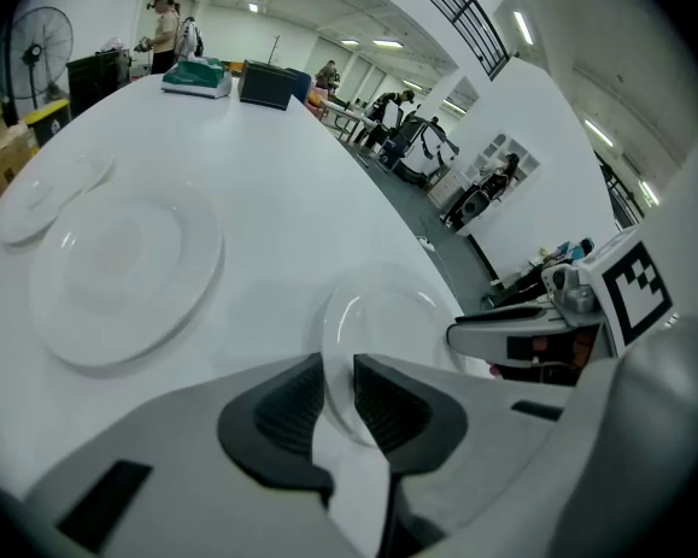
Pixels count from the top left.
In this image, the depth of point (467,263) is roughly 95.9 inches.
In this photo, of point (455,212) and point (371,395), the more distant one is point (455,212).
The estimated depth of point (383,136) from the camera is 87.8 inches.
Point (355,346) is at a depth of 5.3 inches.
